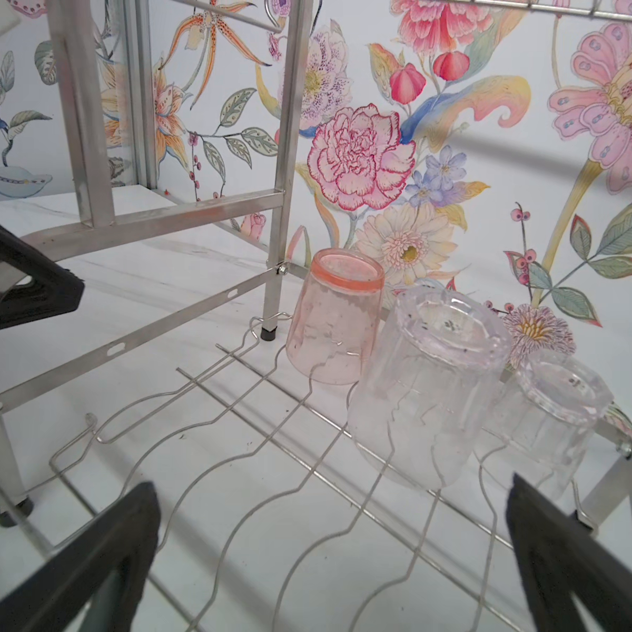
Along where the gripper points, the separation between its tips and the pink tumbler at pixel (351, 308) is 15.2 cm.
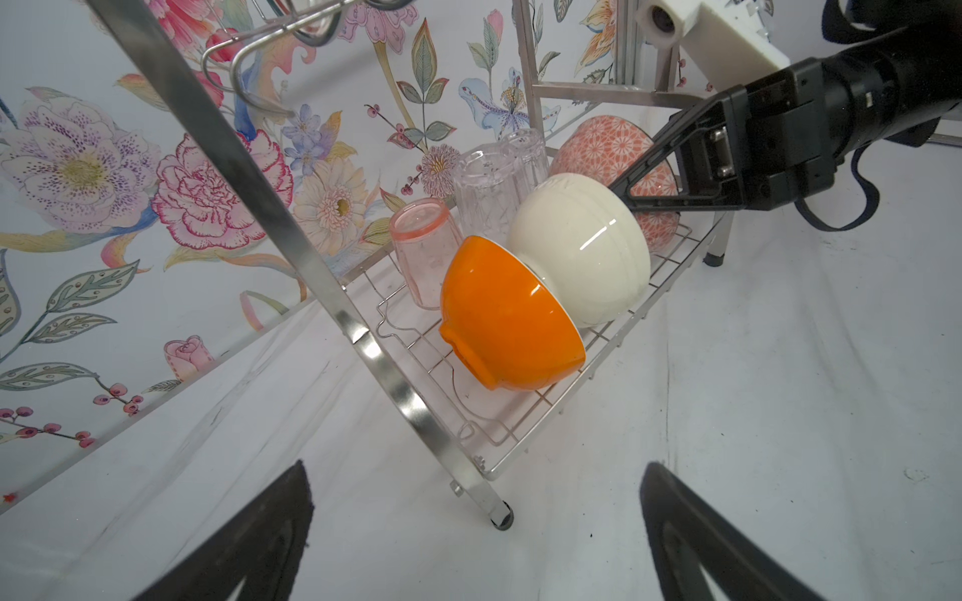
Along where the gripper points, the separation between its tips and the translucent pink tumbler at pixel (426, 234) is 21.8 cm.
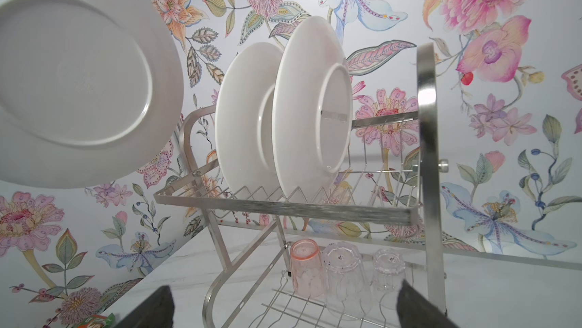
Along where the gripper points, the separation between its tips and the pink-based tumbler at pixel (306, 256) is 24.4 cm.
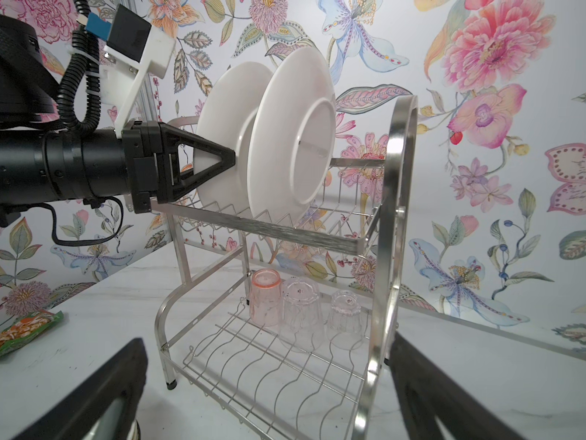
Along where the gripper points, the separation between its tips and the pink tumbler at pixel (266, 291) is 28.1 cm.
